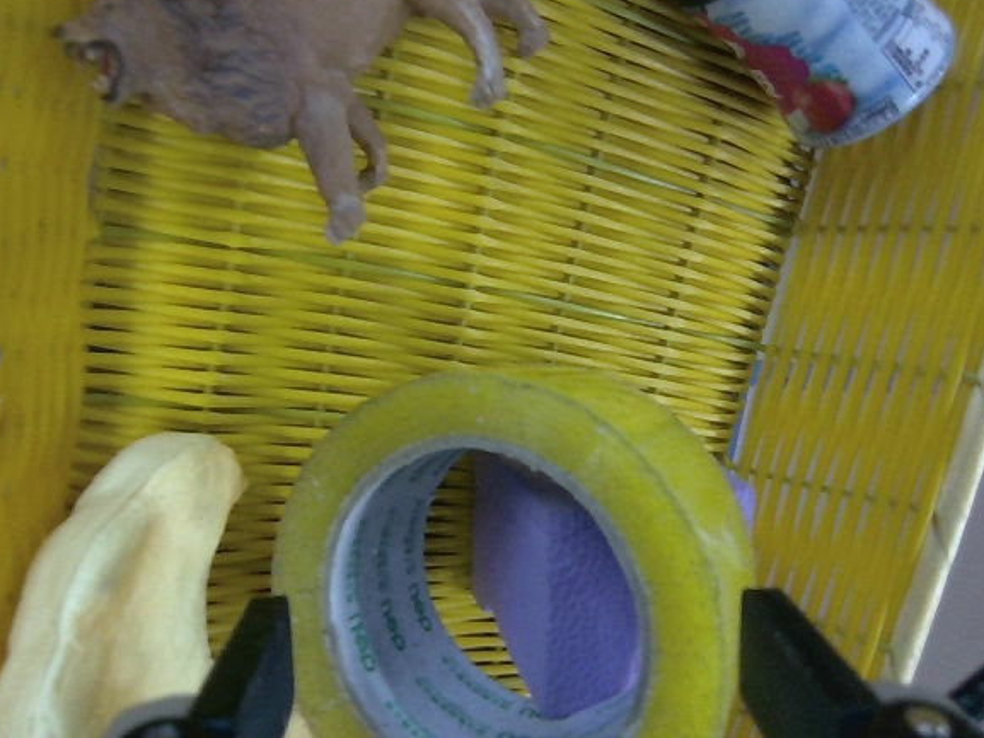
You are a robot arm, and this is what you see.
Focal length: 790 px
**Question:** In the wrist camera image, does the small jar at (814, 4) need to be moved right or left to be at the toy lion at (249, 57)?
**Answer:** Left

**Question:** Does 2.7 centimeters of forward motion overshoot the small jar at (814, 4), in terms of where the gripper's fingertips end up? Reply YES or NO.
**Answer:** NO

**Question:** For the gripper to back away from the small jar at (814, 4), is the correct image-space direction up or down?
**Answer:** Down

